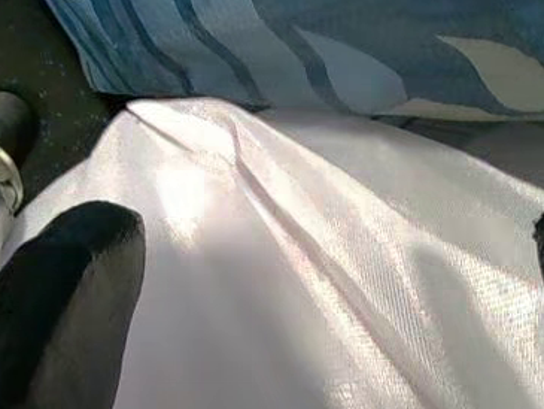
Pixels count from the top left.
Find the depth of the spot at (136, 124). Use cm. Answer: 29.4
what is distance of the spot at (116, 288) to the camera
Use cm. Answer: 8.6
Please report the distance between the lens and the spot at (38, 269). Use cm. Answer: 7.2
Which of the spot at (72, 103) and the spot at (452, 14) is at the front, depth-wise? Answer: spot at (452, 14)
